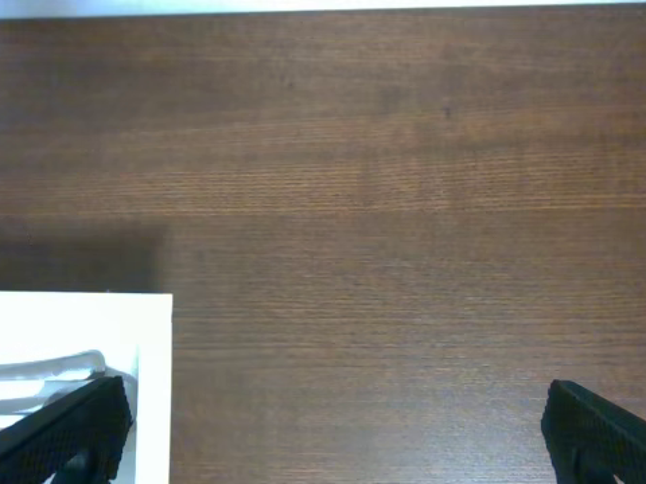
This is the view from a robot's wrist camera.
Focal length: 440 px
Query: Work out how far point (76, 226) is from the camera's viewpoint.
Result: 0.307 meters
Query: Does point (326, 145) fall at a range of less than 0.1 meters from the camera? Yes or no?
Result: no
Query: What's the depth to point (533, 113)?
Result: 0.302 meters
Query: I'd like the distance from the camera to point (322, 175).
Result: 0.304 meters
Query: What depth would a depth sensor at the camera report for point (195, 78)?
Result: 0.316 meters
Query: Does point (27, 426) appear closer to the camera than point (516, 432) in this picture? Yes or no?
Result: yes
